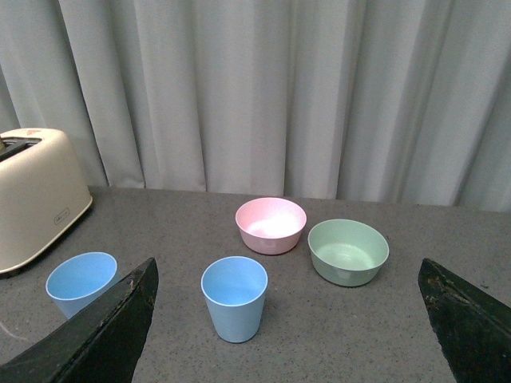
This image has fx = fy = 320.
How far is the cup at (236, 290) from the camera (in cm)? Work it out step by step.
Real span ≈ 9.8 cm
Edge pixels: (226, 258), (252, 336)
Span in pixels = sqrt((252 - 226)^2 + (336 - 258)^2) = 82 px
Distance from the camera = focal length * real span / span in pixels = 320 * 9.8 / 82 = 38.2 cm
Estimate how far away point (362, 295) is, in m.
0.450
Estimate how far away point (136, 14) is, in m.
0.510
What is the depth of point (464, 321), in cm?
8.0
